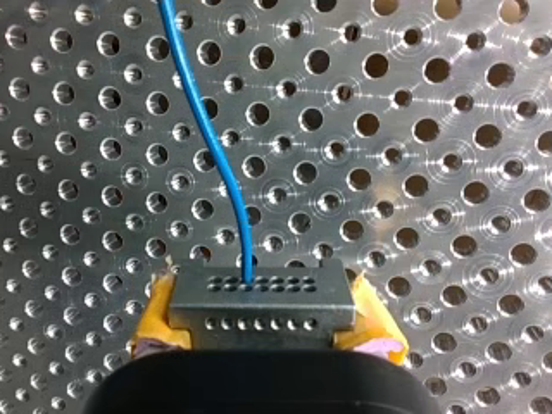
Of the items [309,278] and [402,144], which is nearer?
[309,278]

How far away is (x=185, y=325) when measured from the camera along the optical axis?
0.382ft

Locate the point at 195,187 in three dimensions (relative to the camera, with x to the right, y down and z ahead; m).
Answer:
(-0.032, -0.008, 0.207)

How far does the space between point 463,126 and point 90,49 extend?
0.463 ft

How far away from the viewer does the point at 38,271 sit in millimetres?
234

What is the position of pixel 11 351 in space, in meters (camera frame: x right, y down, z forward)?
(-0.130, 0.071, 0.248)

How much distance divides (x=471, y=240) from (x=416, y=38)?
0.074 metres

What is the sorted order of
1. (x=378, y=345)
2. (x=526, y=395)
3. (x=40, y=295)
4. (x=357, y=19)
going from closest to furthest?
(x=378, y=345) < (x=357, y=19) < (x=526, y=395) < (x=40, y=295)

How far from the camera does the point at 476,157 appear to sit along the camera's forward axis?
0.185 m

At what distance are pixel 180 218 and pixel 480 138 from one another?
117mm

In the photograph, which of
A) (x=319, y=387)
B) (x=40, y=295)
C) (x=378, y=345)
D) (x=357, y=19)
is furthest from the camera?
(x=40, y=295)

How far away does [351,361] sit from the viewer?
0.266ft

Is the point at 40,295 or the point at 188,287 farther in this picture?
the point at 40,295

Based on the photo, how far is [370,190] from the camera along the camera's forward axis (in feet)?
0.639

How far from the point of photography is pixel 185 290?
121 millimetres

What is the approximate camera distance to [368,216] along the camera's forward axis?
19.8cm

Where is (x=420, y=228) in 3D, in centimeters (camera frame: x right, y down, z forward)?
(5.3, 0.8, 19.5)

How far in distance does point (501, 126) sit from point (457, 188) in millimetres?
25

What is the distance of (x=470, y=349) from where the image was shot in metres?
0.204

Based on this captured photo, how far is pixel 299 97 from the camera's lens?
19.1 cm

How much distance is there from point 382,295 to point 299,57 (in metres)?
0.096

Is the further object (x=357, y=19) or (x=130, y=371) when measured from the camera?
(x=357, y=19)
